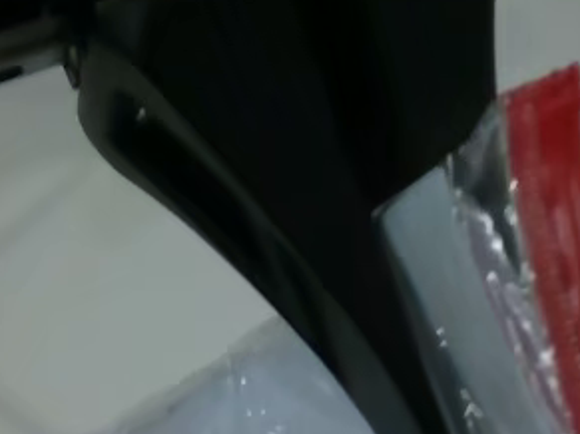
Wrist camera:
depth reading for pixel (250, 431) = 300 millimeters.
camera depth of pixel (355, 265) = 140 millimeters.
closest between pixel (136, 381) and pixel (2, 174) = Pixel (136, 381).
pixel (291, 196)/pixel (194, 307) farther from lens = Pixel (194, 307).
